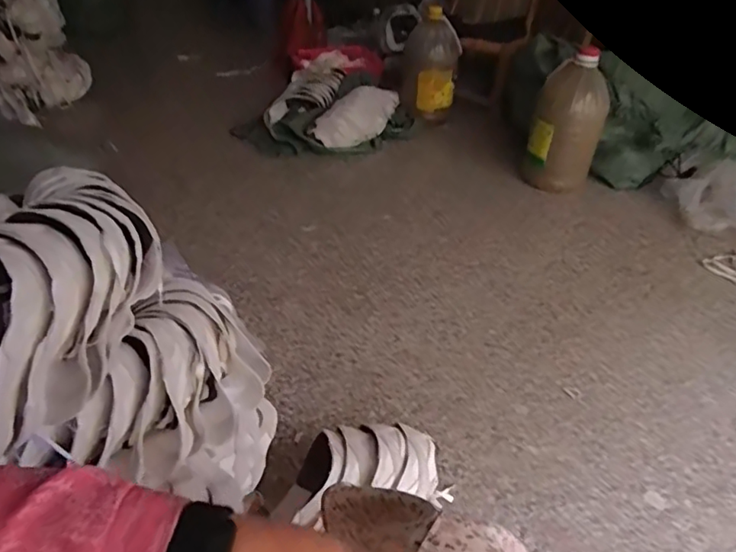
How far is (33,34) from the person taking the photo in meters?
1.459

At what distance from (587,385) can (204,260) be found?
2.906 feet

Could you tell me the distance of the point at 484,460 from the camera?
37.34 inches

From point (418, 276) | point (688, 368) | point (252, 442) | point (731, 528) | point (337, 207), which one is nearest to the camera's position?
point (252, 442)

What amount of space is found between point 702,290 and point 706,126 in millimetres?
535

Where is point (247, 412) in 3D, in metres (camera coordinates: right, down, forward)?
(-0.163, 0.185, 0.751)

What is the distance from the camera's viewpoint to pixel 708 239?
150.1 centimetres

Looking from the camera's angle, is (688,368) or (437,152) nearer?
(688,368)

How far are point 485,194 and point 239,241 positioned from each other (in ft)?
2.396

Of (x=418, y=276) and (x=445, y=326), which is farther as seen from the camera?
(x=418, y=276)

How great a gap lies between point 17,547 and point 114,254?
0.354 metres

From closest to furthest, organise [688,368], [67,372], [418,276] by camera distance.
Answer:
[67,372] → [688,368] → [418,276]

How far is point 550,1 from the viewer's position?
82.70 inches

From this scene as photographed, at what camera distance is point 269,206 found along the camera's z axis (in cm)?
162.4

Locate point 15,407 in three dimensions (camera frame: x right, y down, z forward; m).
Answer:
(-0.293, 0.109, 0.460)

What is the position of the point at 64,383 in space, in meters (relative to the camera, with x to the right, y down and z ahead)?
(-0.292, 0.104, 0.532)

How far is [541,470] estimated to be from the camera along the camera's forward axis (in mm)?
931

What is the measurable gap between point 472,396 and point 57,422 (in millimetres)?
717

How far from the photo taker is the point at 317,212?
4.920 ft

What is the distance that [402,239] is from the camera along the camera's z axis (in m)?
1.445

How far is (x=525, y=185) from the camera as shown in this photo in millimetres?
1722

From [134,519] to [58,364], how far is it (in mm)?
322

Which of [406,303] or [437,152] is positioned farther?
[437,152]
